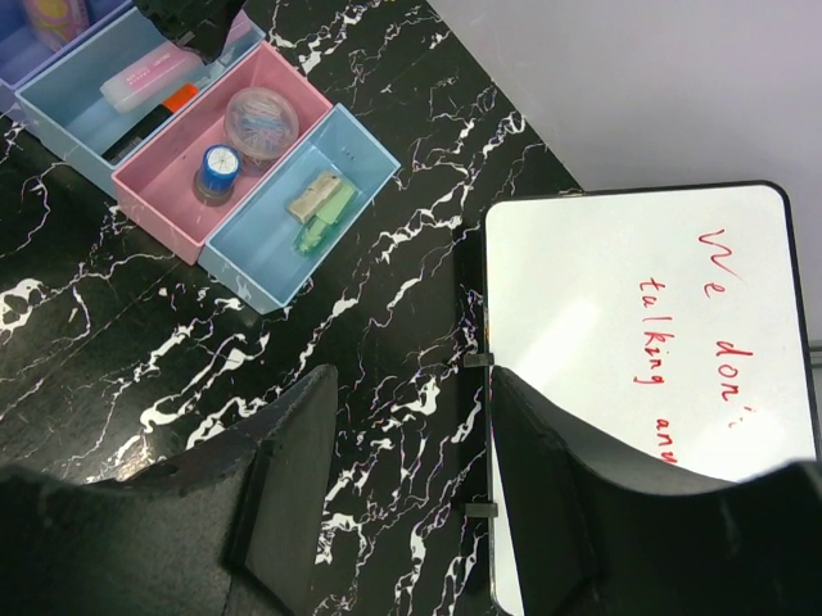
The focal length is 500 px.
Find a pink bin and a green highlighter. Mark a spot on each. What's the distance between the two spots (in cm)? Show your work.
Pink bin: pixel (152, 185), depth: about 41.6 cm
Green highlighter: pixel (329, 214), depth: about 47.0 cm
Gap in the image plane: about 14.0 cm
Depth gap = 47.0 - 41.6 = 5.4 cm
Total distance = sqrt(gap in the image plane^2 + depth gap^2) = sqrt(14.0^2 + 5.4^2) = 15.0 cm
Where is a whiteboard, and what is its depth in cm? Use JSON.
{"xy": [646, 308], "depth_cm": 49.2}
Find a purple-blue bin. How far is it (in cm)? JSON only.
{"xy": [23, 57], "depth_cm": 39.0}
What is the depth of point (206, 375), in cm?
41.7
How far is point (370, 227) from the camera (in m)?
0.506
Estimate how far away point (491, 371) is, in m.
0.508
